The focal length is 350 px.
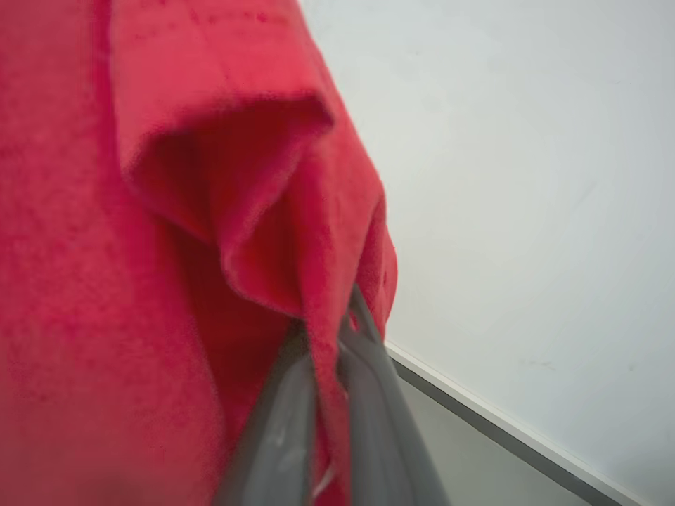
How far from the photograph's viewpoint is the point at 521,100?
1.393ft

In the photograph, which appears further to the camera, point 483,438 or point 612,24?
point 483,438

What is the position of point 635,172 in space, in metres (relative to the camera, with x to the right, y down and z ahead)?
(0.334, -0.090, 0.368)

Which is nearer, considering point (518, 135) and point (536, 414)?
point (518, 135)

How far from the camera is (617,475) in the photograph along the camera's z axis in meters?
0.470

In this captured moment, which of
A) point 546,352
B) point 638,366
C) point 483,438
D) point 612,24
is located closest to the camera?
point 612,24

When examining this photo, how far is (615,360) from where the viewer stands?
1.427ft

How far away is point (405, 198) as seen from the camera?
58.5 centimetres

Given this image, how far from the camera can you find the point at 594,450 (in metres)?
0.485

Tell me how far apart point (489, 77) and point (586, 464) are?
0.585 metres

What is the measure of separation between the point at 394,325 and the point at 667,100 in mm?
518

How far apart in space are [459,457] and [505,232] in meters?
0.399

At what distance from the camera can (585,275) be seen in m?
0.432

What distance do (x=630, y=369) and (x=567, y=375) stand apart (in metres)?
0.080

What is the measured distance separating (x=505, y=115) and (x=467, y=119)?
0.051 metres

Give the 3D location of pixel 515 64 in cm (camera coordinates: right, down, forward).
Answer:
(22.2, -23.5, 41.6)

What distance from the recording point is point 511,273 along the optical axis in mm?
497

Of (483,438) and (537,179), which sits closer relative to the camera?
(537,179)

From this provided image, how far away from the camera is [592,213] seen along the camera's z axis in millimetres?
408

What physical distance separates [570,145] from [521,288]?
0.204m

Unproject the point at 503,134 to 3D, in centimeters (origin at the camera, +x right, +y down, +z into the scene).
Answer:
(22.1, -15.8, 45.1)

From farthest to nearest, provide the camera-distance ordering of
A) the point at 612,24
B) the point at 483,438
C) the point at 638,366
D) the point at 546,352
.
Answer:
the point at 483,438 > the point at 546,352 > the point at 638,366 > the point at 612,24

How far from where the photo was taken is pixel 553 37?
15.03 inches
